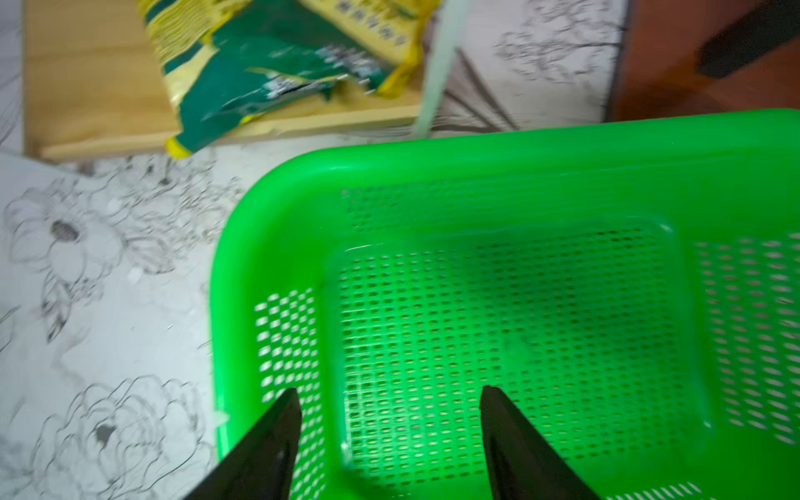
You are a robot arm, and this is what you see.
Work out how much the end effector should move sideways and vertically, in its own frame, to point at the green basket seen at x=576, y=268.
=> right by 15.5 centimeters and down by 3.5 centimeters
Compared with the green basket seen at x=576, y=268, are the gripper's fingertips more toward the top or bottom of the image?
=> bottom
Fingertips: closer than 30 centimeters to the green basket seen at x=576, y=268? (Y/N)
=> Y
